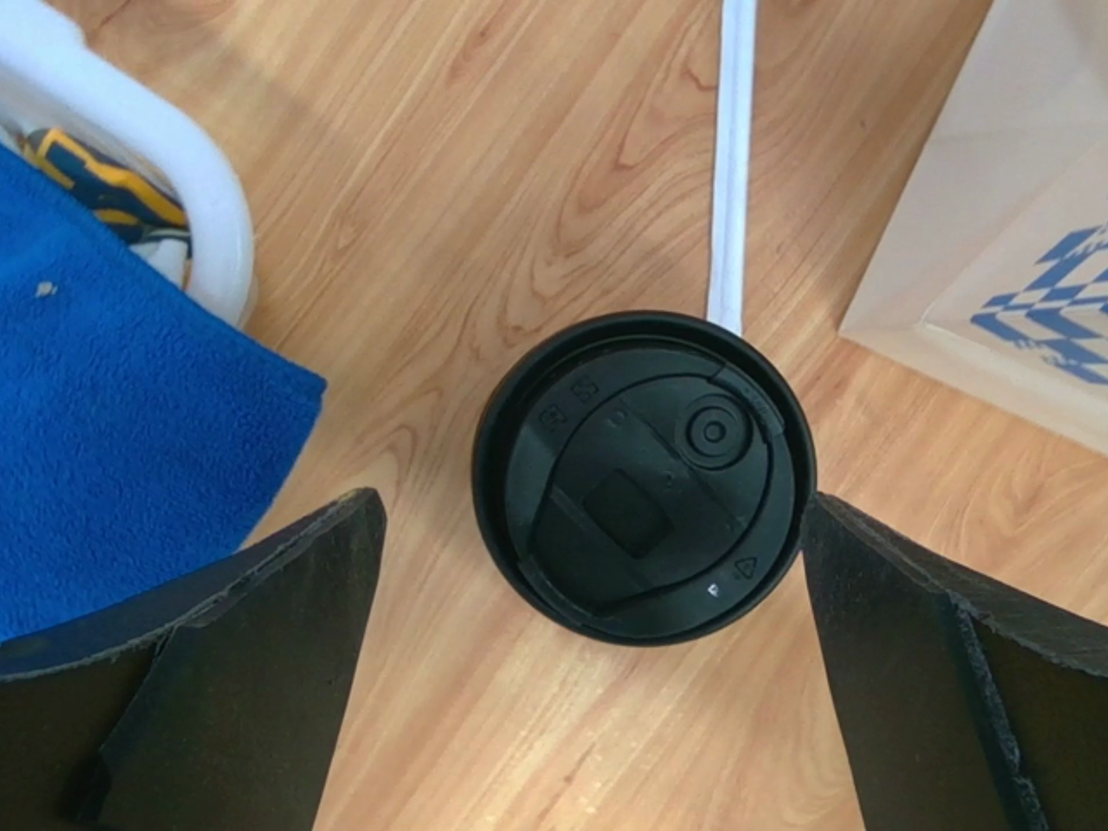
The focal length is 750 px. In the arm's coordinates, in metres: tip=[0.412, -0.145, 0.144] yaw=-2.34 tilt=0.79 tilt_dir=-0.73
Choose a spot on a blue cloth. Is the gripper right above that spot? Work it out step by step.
Blue cloth: pixel (7, 383)
Spot straight below the gripper: (599, 486)
Offset right in the image ≈ -0.132 m
Offset up in the image ≈ 0.024 m
Image right, in the arm's axes = (cos(yaw), sin(yaw)) = (cos(-2.34), sin(-2.34)) = (-0.696, -0.718)
Image up, in the arm's axes = (-sin(yaw), cos(yaw)) = (0.718, -0.696)
Move = offset right × image right + offset up × image up = -0.132 × (-0.696, -0.718) + 0.024 × (0.718, -0.696) = (0.109, 0.078) m
Goal = tip + move = (0.412, -0.145) + (0.109, 0.078) = (0.521, -0.067) m
Distance to move = √(0.109² + 0.078²) = 0.134 m
Lined up (within 0.02 m)? 0.134 ≥ 0.02, so no
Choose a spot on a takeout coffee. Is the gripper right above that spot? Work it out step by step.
Takeout coffee: pixel (644, 476)
Spot straight below the gripper: (599, 486)
Offset right in the image ≈ 0.011 m
Offset up in the image ≈ 0.003 m
Image right, in the arm's axes = (cos(yaw), sin(yaw)) = (cos(-2.34), sin(-2.34)) = (-0.696, -0.718)
Image up, in the arm's axes = (-sin(yaw), cos(yaw)) = (0.718, -0.696)
Move = offset right × image right + offset up × image up = 0.011 × (-0.696, -0.718) + 0.003 × (0.718, -0.696) = (-0.006, -0.010) m
Goal = tip + move = (0.412, -0.145) + (-0.006, -0.010) = (0.406, -0.155) m
Distance to move = √((-0.006)² + (-0.010)²) = 0.012 m
Lined up (within 0.02 m)? 0.012 < 0.02, so yes
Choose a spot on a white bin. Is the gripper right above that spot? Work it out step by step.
White bin: pixel (186, 165)
Spot straight below the gripper: (599, 486)
Offset right in the image ≈ -0.097 m
Offset up in the image ≈ 0.074 m
Image right, in the arm's axes = (cos(yaw), sin(yaw)) = (cos(-2.34), sin(-2.34)) = (-0.696, -0.718)
Image up, in the arm's axes = (-sin(yaw), cos(yaw)) = (0.718, -0.696)
Move = offset right × image right + offset up × image up = -0.097 × (-0.696, -0.718) + 0.074 × (0.718, -0.696) = (0.121, 0.018) m
Goal = tip + move = (0.412, -0.145) + (0.121, 0.018) = (0.533, -0.127) m
Distance to move = √(0.121² + 0.018²) = 0.122 m
Lined up (within 0.02 m)? 0.122 ≥ 0.02, so no
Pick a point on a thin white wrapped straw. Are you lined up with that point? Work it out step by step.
Thin white wrapped straw: pixel (733, 156)
Spot straight below the gripper: (599, 486)
Offset right in the image ≈ 0.043 m
Offset up in the image ≈ 0.105 m
Image right, in the arm's axes = (cos(yaw), sin(yaw)) = (cos(-2.34), sin(-2.34)) = (-0.696, -0.718)
Image up, in the arm's axes = (-sin(yaw), cos(yaw)) = (0.718, -0.696)
Move = offset right × image right + offset up × image up = 0.043 × (-0.696, -0.718) + 0.105 × (0.718, -0.696) = (0.045, -0.104) m
Goal = tip + move = (0.412, -0.145) + (0.045, -0.104) = (0.457, -0.249) m
Distance to move = √(0.045² + (-0.104)²) = 0.113 m
Lined up (within 0.02 m)? 0.113 ≥ 0.02, so no
